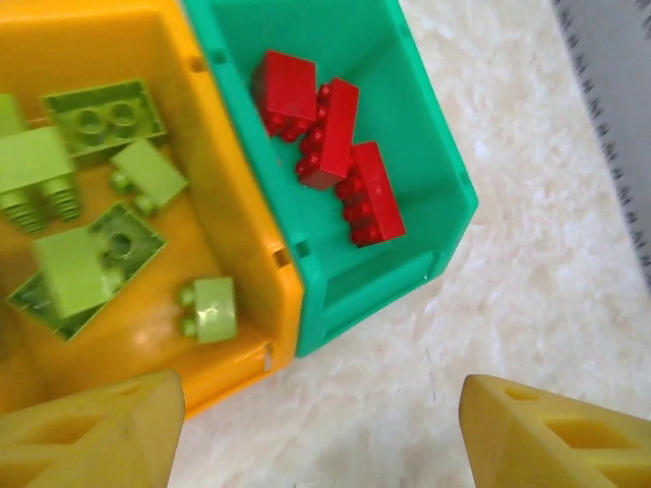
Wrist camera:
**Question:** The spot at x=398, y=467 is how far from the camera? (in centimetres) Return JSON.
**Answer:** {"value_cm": 27.3}

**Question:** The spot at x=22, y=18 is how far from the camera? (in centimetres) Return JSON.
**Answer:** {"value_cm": 14.0}

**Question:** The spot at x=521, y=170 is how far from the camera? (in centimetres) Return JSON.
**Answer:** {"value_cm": 37.4}

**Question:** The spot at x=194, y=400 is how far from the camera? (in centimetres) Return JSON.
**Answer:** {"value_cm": 18.4}

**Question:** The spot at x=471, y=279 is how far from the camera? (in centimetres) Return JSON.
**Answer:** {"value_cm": 32.6}

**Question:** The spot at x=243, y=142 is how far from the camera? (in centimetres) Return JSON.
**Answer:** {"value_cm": 17.0}

